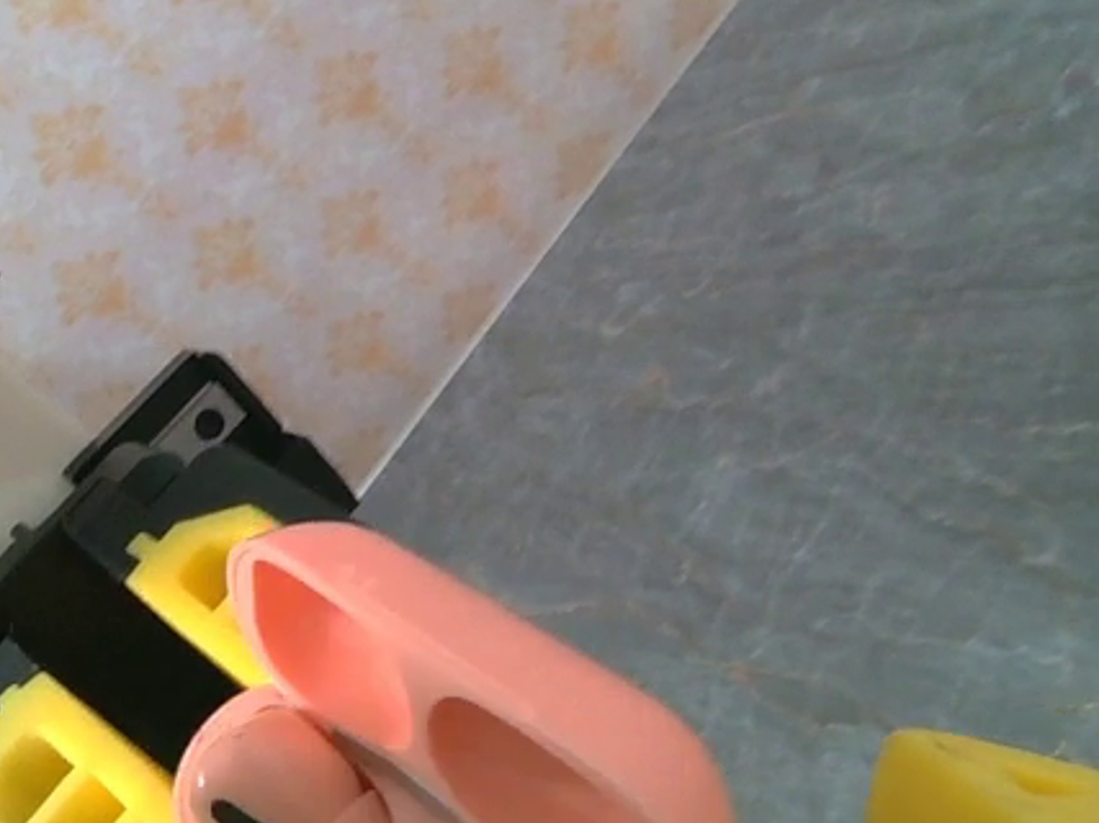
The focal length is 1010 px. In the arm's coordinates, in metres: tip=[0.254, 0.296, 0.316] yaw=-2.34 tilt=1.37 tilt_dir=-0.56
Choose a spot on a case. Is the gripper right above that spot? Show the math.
Case: pixel (474, 744)
Spot straight below the gripper: (410, 776)
Gap right in the picture: about 0.008 m
Gap up in the picture: about 0.001 m
Picture right, in the arm's axes = (cos(yaw), sin(yaw)) = (cos(-2.34), sin(-2.34)) = (-0.696, -0.718)
Picture up, in the arm's axes = (-sin(yaw), cos(yaw)) = (0.718, -0.696)
Move = gap right * picture right + gap up * picture up = 0.008 * (-0.696, -0.718) + 0.001 * (0.718, -0.696) = (-0.005, -0.006) m
Goal = tip + move = (0.254, 0.296) + (-0.005, -0.006) = (0.249, 0.290) m
Distance to move = sqrt((-0.005)^2 + (-0.006)^2) = 0.008 m
Lined up (within 0.02 m)? 0.008 < 0.02, so yes
